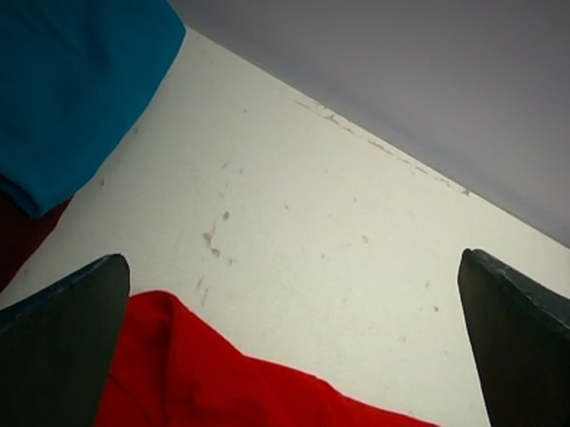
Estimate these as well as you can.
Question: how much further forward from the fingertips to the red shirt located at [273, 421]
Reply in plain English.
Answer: Still 0.045 m.

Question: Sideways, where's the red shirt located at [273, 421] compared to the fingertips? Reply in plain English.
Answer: Approximately 0.027 m to the left.

